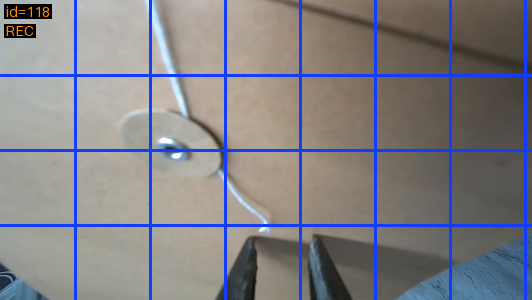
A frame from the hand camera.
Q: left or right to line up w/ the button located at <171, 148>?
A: Left
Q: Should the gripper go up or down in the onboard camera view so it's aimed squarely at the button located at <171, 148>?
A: Up
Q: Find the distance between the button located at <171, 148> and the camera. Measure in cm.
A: 6.7 centimeters
